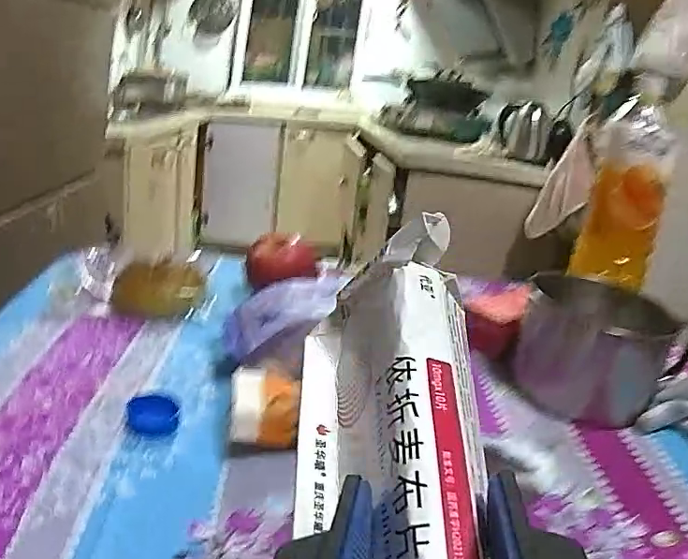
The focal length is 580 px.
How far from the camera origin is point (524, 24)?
2124mm

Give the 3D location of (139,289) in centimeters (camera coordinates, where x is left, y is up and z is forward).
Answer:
(20.0, -0.5, 53.6)

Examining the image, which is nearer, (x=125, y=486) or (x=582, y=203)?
(x=125, y=486)

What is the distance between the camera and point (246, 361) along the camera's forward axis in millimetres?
441

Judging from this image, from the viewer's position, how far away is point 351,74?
3.512m

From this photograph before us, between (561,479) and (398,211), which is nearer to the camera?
(561,479)

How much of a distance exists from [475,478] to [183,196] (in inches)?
98.09

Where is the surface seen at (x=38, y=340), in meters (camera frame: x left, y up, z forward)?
(0.283, -0.046, 0.474)

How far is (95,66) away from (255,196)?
206.7 cm

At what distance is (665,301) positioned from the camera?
4.993 ft

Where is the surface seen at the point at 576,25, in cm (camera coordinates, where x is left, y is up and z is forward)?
(-76.7, 91.7, 175.8)

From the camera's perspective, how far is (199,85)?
10.926ft

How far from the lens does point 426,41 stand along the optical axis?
3.240 m

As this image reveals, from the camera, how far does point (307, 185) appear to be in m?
3.099

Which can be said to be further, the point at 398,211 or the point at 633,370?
the point at 398,211

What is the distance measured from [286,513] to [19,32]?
817 mm

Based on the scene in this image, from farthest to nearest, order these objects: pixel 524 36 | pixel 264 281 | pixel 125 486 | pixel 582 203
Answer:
1. pixel 524 36
2. pixel 582 203
3. pixel 264 281
4. pixel 125 486

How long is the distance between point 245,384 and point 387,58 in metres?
3.363

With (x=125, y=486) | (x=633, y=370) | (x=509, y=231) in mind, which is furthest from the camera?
(x=509, y=231)

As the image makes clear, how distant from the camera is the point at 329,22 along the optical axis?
340.4 centimetres

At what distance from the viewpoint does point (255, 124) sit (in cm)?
299.6

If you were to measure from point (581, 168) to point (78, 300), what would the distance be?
1336 millimetres

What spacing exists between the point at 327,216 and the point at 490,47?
4.237 ft
